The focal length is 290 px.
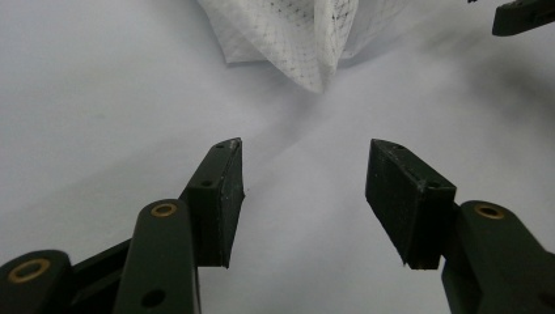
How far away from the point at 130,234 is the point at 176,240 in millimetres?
78

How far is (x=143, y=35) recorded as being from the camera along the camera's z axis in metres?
0.165

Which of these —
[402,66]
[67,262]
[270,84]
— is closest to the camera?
[67,262]

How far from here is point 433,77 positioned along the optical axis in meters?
0.237

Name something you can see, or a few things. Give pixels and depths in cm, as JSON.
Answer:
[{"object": "cloth", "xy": [308, 33], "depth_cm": 20.0}]

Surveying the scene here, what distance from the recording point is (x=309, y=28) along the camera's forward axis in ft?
0.674

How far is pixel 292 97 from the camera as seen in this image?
0.181m

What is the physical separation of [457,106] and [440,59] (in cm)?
5.0

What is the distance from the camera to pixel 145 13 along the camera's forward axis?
172 millimetres

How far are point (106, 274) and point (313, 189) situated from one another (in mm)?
112

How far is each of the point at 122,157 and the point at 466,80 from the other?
277 millimetres

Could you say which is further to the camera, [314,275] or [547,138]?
[547,138]

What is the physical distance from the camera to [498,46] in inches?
11.55

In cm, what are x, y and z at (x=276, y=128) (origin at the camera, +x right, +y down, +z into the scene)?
(0.0, -1.7, 16.9)

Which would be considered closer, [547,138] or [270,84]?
[270,84]

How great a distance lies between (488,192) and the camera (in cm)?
20.4

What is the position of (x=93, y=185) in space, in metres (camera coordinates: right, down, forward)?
(-0.083, 0.013, 0.127)

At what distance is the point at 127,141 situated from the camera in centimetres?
13.9
